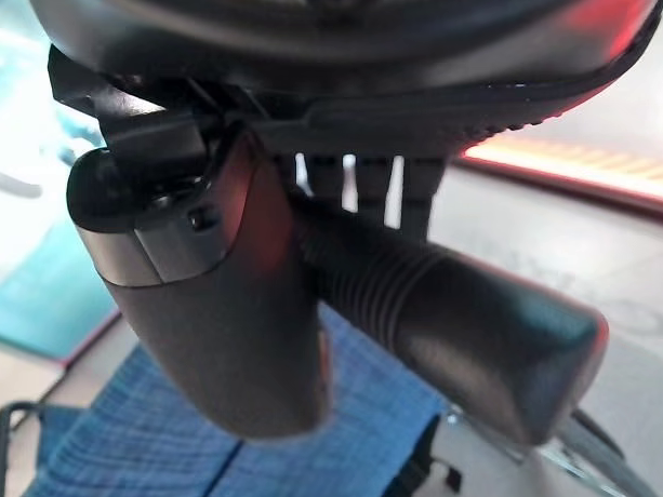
1. How much distance lies between pixel 558,338 and pixel 339,209, point to point?
A) 9.2cm
B) 5.8cm
C) 3.6cm
D) 14.8cm
B
2. Of pixel 502,88 and pixel 339,209, which has the smaller depth?
A) pixel 339,209
B) pixel 502,88
B
3. Are the camera and pixel 297,282 separated by more than 4.3cm?
A) Yes
B) No
A
4. Any idea how far pixel 426,281 is from pixel 376,283 in cm?
1.1cm
